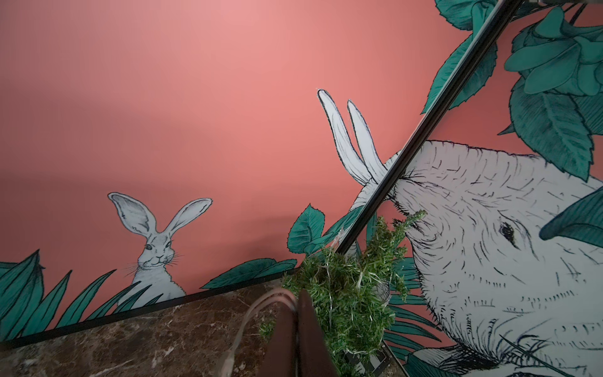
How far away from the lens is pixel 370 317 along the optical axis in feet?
1.145

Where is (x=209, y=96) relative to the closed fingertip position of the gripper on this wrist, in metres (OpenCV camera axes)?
(-0.138, -0.179, 0.241)

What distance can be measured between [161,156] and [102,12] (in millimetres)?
177

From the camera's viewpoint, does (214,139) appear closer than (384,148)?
Yes

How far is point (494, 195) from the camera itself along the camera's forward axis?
54.9 cm

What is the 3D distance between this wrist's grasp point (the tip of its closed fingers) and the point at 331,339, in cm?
29.5

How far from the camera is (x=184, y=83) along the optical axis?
30.9 centimetres

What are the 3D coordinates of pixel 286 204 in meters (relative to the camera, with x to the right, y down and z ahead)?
(-0.026, 0.057, 0.584)

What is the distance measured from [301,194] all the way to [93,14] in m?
0.476

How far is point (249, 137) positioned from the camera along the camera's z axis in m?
0.414

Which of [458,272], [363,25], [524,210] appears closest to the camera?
[363,25]

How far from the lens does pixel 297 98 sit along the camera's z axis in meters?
0.423

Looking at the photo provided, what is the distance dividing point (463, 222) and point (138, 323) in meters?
0.842

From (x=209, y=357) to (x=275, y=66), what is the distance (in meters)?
0.575

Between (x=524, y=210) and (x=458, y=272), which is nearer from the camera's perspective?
(x=524, y=210)

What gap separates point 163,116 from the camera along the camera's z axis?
31.8 cm

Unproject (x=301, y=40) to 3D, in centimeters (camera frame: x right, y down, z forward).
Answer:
(1.0, -23.1, 36.7)

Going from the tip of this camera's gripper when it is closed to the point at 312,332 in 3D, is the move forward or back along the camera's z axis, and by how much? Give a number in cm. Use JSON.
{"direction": "back", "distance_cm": 2.6}

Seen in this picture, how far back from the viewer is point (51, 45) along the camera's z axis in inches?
8.87

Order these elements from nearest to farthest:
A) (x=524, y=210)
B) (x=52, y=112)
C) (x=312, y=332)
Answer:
(x=312, y=332), (x=52, y=112), (x=524, y=210)

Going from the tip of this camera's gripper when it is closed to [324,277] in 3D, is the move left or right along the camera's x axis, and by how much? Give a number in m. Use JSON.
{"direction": "right", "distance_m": 0.051}

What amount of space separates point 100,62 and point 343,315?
48.0cm

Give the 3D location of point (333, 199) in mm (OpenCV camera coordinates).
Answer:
(121, 51, 690)

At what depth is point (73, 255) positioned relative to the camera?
13.98 inches

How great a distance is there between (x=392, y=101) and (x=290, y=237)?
0.476m

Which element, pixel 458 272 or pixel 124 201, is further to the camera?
pixel 458 272

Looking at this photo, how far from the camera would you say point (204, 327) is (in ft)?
1.644
